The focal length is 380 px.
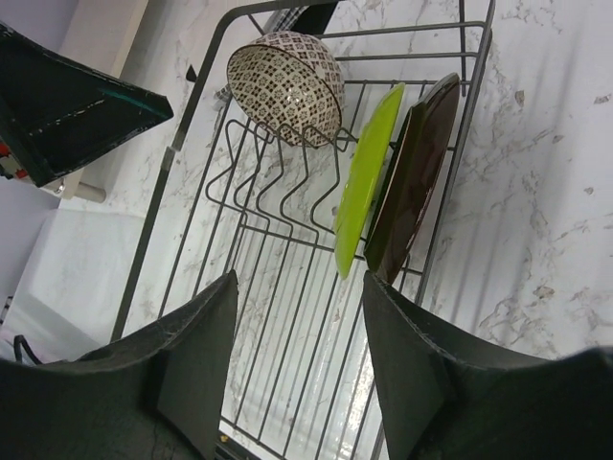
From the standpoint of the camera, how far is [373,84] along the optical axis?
388 millimetres

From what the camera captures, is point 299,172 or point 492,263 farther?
point 299,172

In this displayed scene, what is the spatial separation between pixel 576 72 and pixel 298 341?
333mm

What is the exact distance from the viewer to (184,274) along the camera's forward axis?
47.2 cm

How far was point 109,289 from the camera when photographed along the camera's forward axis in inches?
21.43

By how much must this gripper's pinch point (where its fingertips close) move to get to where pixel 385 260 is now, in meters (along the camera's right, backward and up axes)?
(0.049, -0.069, 0.004)

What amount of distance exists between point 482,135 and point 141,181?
0.465 metres

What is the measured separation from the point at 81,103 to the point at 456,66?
0.312 meters

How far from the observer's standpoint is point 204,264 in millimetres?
456

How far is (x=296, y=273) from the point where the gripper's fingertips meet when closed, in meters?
0.240

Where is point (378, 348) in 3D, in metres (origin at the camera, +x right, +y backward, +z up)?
(0.023, -0.118, -0.037)

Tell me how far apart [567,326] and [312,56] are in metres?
0.277

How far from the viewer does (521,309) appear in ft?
0.921

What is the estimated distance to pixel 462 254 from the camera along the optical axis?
12.23 inches

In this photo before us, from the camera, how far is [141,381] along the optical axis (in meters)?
0.061

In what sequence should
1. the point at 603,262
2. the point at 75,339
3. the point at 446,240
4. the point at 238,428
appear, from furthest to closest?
the point at 75,339 > the point at 238,428 > the point at 446,240 > the point at 603,262

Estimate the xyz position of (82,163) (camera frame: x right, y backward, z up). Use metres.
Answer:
(-0.120, -0.201, 0.037)

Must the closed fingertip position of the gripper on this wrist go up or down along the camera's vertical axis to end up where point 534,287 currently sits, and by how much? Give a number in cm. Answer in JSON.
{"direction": "down", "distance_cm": 2.1}

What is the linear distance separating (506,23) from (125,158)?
1.769 feet

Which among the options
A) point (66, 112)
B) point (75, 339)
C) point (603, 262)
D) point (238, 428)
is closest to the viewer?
point (66, 112)

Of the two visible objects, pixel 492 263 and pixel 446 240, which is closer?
pixel 492 263

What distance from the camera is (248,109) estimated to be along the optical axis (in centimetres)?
37.9

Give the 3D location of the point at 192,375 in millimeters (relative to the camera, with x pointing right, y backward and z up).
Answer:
(-27, -89, -34)

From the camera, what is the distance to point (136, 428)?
62 mm

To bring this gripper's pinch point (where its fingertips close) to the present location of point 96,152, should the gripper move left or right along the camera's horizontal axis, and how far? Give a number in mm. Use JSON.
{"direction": "left", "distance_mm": 113}

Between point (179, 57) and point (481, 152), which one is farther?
point (179, 57)

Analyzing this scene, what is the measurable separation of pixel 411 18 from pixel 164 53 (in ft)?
1.342
